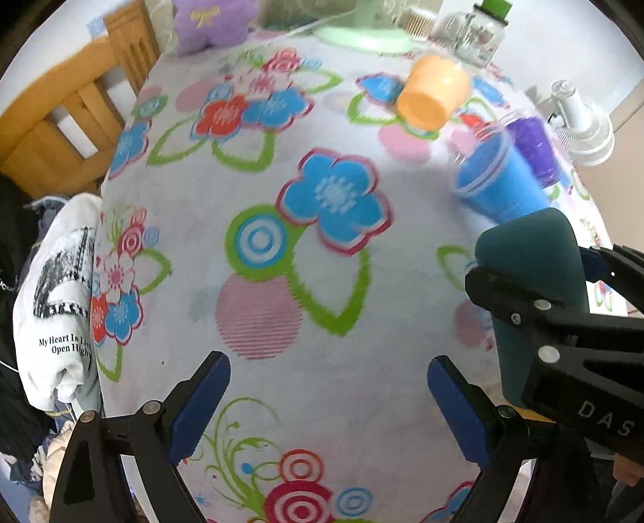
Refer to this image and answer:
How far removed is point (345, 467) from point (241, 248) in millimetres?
169

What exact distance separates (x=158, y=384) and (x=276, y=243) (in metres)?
0.134

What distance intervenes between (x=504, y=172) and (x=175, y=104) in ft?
1.109

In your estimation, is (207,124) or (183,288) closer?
(183,288)

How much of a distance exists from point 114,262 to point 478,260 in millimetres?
256

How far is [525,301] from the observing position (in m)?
0.077

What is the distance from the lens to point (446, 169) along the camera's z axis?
0.218 meters

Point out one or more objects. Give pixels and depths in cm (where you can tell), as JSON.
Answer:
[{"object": "flowered tablecloth", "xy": [261, 241], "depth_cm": 17.9}, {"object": "wooden chair", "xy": [73, 114]}]

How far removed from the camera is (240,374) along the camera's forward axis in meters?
0.149

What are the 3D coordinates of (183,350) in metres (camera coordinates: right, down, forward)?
(-0.095, 0.059, 0.150)

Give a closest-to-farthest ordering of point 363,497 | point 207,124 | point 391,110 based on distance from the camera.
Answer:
1. point 363,497
2. point 207,124
3. point 391,110

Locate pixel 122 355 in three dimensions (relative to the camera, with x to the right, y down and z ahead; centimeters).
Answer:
(-15.2, 6.7, 14.2)

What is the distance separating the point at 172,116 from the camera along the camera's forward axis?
8.69 inches

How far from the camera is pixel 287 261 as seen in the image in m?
0.176

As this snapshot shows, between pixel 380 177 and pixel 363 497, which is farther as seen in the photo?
pixel 380 177

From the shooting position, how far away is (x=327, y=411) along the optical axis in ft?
0.477

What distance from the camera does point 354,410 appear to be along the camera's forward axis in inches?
5.77

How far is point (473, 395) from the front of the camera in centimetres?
7.1
